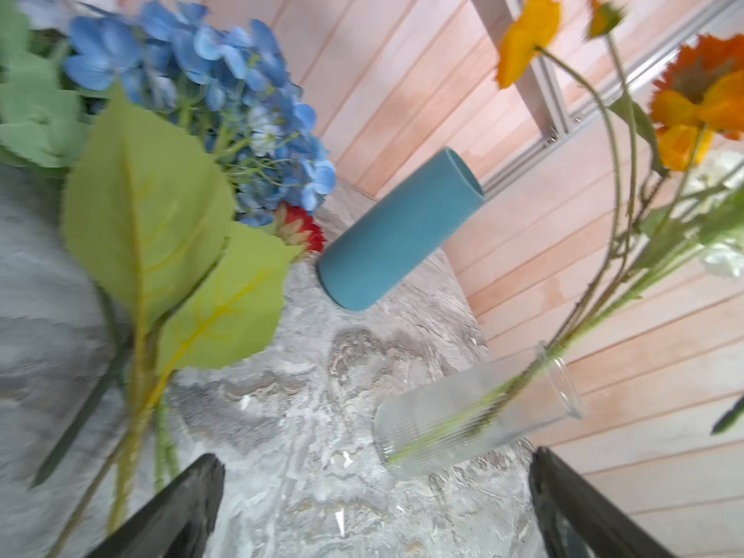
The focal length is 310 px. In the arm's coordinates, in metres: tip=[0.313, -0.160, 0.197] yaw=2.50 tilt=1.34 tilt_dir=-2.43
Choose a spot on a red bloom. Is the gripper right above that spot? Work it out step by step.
Red bloom: pixel (304, 227)
Going straight down, the gripper lands at: (161, 552)
Gap right in the picture ≈ 0.010 m
Gap up in the picture ≈ 0.255 m
Picture right, in the arm's axes = (cos(yaw), sin(yaw)) = (cos(2.50), sin(2.50)) = (-0.801, 0.598)
Picture up, in the arm's axes = (-sin(yaw), cos(yaw)) = (-0.598, -0.801)
Move = gap right × picture right + gap up × picture up = 0.010 × (-0.801, 0.598) + 0.255 × (-0.598, -0.801) = (-0.160, -0.198) m
Target = tip + move = (0.313, -0.160) + (-0.160, -0.198) = (0.153, -0.358) m
Distance to move = √((-0.160)² + (-0.198)²) = 0.255 m
Lined up (within 0.02 m)? 0.255 ≥ 0.02, so no
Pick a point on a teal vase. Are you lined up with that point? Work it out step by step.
Teal vase: pixel (400, 231)
Going straight down, the gripper lands at: (161, 552)
Gap right in the picture ≈ 0.095 m
Gap up in the picture ≈ 0.260 m
Picture right, in the arm's axes = (cos(yaw), sin(yaw)) = (cos(2.50), sin(2.50)) = (-0.801, 0.598)
Picture up, in the arm's axes = (-sin(yaw), cos(yaw)) = (-0.598, -0.801)
Move = gap right × picture right + gap up × picture up = 0.095 × (-0.801, 0.598) + 0.260 × (-0.598, -0.801) = (-0.232, -0.151) m
Target = tip + move = (0.313, -0.160) + (-0.232, -0.151) = (0.081, -0.311) m
Distance to move = √((-0.232)² + (-0.151)²) = 0.277 m
Lined up (within 0.02 m)? 0.277 ≥ 0.02, so no
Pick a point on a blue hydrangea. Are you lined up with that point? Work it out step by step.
Blue hydrangea: pixel (226, 72)
Going straight down, the gripper lands at: (161, 552)
Gap right in the picture ≈ -0.107 m, ignoring height (the point only appears right of the landing spot because of the viewpoint)
Gap up in the picture ≈ 0.232 m
Picture right, in the arm's axes = (cos(yaw), sin(yaw)) = (cos(2.50), sin(2.50)) = (-0.801, 0.598)
Picture up, in the arm's axes = (-sin(yaw), cos(yaw)) = (-0.598, -0.801)
Move = gap right × picture right + gap up × picture up = -0.107 × (-0.801, 0.598) + 0.232 × (-0.598, -0.801) = (-0.053, -0.250) m
Target = tip + move = (0.313, -0.160) + (-0.053, -0.250) = (0.260, -0.410) m
Distance to move = √((-0.053)² + (-0.250)²) = 0.256 m
Lined up (within 0.02 m)? 0.256 ≥ 0.02, so no
